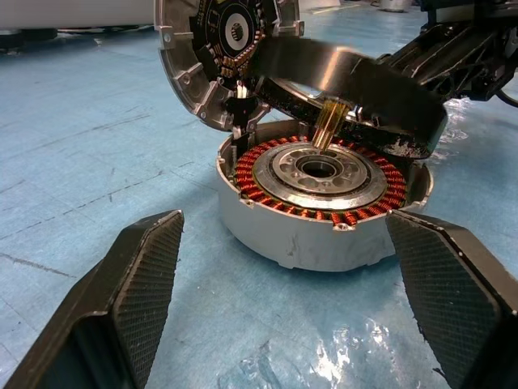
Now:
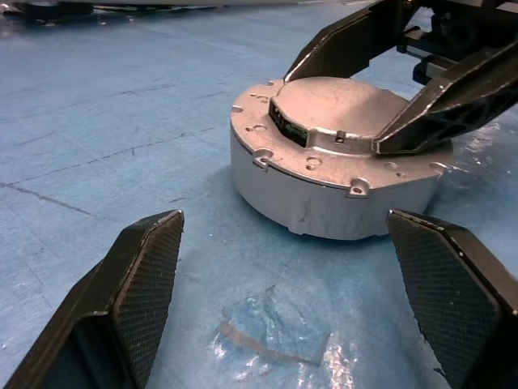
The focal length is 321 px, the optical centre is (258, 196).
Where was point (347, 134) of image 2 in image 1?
moved
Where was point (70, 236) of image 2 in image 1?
[49, 304]
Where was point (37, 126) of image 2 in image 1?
[5, 174]
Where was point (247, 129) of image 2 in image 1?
moved
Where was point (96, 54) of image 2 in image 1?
[64, 85]
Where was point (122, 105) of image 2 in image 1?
[95, 143]
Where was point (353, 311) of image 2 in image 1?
[350, 360]
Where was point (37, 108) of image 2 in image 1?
[4, 153]
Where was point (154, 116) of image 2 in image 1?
[129, 153]
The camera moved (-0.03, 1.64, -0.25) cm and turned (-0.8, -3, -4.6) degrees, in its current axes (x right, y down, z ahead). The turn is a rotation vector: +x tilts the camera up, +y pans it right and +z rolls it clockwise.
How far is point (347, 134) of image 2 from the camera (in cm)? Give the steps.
In image 1: it moved, so can't triangulate
Depth ~ 11.6 cm
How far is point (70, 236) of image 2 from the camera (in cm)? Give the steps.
In image 1: (49, 304)
Lens distortion: small
Without the rotation = (49, 304) rotated by (0.8, 3, 4.6) degrees = (66, 280)
Disparity in y = 280 - 236 = 44 px
Pixels from centre = 280 - 196 = 84 px
Depth = (focal length * move down - pixels from centre * move ahead) / disparity = (321 * 1.64 - 84 * (-0.25)) / 44 = (526.44 - (-21)) / 44 = 547.44 / 44 = 12.4 cm
